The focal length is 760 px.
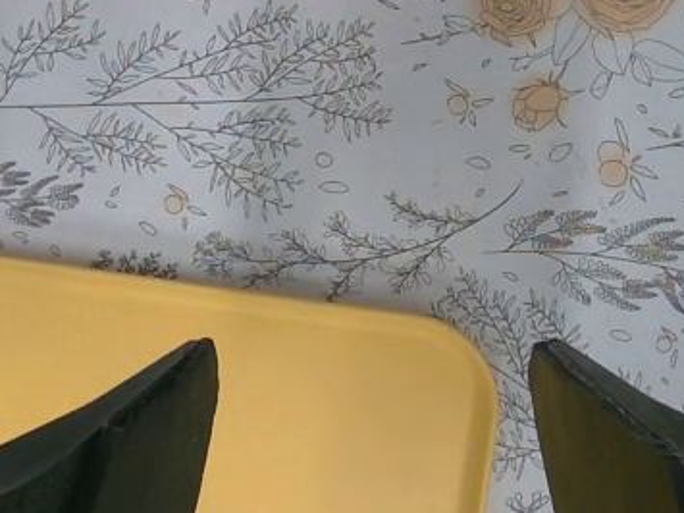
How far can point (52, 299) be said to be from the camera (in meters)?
0.30

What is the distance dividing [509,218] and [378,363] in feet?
0.24

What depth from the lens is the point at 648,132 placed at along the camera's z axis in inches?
10.89

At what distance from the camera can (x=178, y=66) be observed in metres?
0.30

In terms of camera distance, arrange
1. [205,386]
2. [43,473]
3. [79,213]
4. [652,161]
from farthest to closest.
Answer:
[79,213], [652,161], [205,386], [43,473]

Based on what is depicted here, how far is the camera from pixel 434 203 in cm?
28.8

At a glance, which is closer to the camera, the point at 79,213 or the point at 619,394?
the point at 619,394

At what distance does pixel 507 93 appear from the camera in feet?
0.93

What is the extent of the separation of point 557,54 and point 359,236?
0.10 metres

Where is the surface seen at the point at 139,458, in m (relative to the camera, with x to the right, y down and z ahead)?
(-0.028, 0.028, 0.105)

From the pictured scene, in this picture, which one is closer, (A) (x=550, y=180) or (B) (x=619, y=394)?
(B) (x=619, y=394)

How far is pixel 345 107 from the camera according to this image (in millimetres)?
291

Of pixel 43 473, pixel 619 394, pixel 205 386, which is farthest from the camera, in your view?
pixel 205 386

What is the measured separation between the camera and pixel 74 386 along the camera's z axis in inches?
12.04

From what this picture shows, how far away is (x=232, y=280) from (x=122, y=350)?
52mm

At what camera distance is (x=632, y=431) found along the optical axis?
0.09 meters

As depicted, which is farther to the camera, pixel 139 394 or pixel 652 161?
pixel 652 161

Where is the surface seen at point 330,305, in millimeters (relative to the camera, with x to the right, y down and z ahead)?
(-4, 18, 283)

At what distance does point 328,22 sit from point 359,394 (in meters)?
0.14

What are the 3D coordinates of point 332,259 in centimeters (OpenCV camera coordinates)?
(-0.3, 0.1, 29.4)

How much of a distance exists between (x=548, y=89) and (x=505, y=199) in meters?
0.04

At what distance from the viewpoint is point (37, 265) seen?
29.7cm

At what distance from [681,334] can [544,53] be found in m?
0.12
